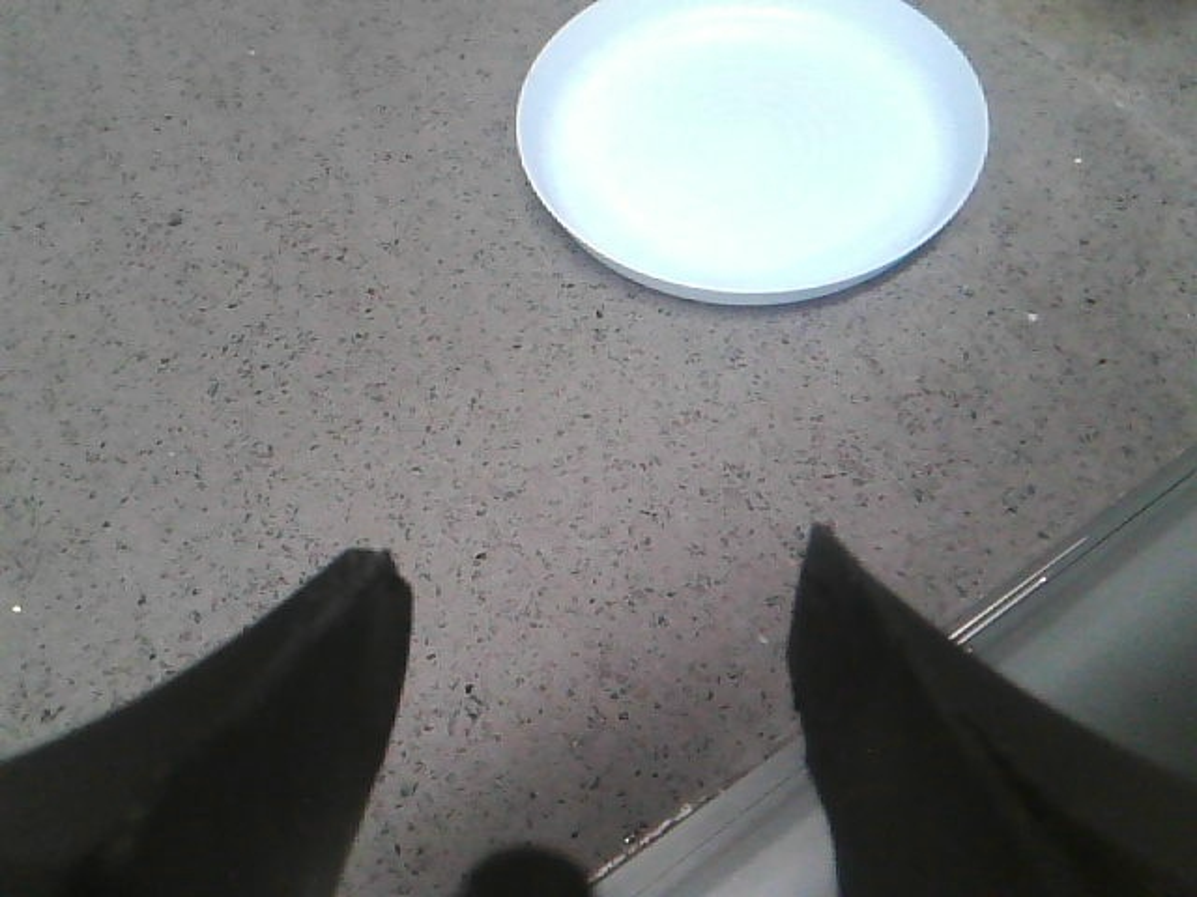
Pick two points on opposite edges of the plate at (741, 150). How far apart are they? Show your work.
Actual span ≈ 17.7 cm
Edges: (520, 152), (984, 152)
Apparent span = 984 - 520 = 464 px
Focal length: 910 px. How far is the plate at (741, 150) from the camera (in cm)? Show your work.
Depth = focal length × actual span / apparent span = 910 × 17.7 / 464 = 34.7 cm
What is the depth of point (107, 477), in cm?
31.9
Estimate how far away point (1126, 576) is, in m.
0.278
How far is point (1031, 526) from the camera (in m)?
0.291
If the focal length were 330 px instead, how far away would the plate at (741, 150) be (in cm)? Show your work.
Depth = focal length × actual span / apparent span = 330 × 17.7 / 464 = 12.6 cm
